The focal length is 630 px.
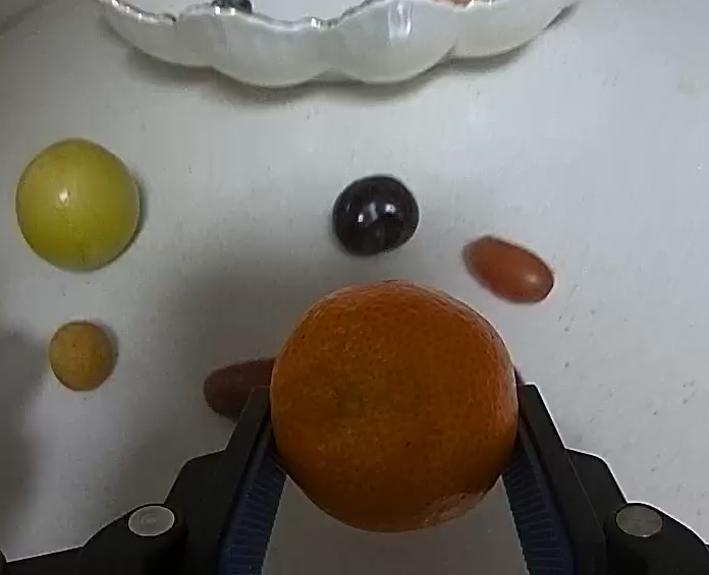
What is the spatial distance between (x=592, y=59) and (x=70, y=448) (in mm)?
271

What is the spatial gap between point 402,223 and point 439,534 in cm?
9.8

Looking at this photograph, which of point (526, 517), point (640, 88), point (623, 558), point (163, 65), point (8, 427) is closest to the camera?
point (623, 558)

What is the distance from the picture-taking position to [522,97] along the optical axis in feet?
0.834

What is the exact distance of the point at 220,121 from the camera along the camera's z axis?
0.872 ft

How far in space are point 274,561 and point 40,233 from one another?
136 mm

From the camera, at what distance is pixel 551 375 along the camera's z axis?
0.184 m

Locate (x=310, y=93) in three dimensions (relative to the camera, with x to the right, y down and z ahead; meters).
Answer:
(-0.020, -0.086, 0.270)

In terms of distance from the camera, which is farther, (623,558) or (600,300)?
(600,300)

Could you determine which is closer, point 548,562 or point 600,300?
point 548,562

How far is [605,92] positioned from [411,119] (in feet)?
0.293

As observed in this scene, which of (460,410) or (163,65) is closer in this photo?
(460,410)

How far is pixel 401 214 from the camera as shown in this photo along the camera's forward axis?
0.662ft

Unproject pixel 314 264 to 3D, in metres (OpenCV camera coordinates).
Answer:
(-0.014, -0.008, 0.217)

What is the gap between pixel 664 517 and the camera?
0.072 meters

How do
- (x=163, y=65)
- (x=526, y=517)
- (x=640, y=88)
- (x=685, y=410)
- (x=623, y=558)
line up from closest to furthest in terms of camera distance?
(x=623, y=558)
(x=526, y=517)
(x=685, y=410)
(x=640, y=88)
(x=163, y=65)

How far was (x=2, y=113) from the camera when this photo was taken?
295 mm

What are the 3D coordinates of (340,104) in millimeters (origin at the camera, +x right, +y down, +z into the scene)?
(-6, -79, 263)

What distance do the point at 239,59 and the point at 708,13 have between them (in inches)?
10.08

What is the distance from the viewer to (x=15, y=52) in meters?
0.330

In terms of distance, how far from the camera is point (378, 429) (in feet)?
0.303

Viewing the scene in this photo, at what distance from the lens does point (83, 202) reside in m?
0.202

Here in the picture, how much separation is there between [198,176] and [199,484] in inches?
7.19
